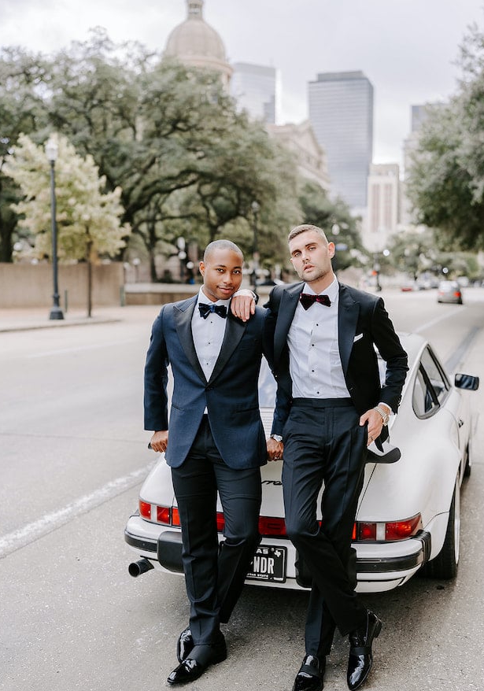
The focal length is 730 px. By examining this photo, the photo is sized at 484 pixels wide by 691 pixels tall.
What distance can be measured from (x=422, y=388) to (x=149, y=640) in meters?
2.20

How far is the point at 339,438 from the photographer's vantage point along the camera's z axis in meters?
3.06

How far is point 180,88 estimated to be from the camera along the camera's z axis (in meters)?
36.4

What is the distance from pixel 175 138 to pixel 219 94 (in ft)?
10.4

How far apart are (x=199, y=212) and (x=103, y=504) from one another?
4223 centimetres

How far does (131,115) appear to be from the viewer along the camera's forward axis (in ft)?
125

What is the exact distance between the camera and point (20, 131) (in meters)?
38.3

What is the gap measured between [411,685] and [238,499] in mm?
1041

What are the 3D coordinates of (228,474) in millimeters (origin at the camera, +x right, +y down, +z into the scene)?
(-58, 561, 3167)

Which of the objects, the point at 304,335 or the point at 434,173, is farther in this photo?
the point at 434,173

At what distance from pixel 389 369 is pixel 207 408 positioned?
2.77ft

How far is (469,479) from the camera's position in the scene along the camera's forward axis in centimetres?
612

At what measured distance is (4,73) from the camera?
37.0 meters

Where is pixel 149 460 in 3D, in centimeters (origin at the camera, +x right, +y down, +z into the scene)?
(-85, 106, 671)

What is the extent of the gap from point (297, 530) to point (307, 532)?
0.13 feet

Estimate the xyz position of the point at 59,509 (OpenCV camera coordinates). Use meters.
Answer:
(-1.34, 1.21, 5.37)

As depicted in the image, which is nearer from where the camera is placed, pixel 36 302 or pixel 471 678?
pixel 471 678

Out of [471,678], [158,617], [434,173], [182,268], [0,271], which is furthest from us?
[182,268]

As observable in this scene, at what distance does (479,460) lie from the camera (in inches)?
267

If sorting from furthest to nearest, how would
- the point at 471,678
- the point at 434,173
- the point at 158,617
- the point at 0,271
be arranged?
the point at 0,271 > the point at 434,173 > the point at 158,617 > the point at 471,678

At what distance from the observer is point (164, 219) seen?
45349 mm

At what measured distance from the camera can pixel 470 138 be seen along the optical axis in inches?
929
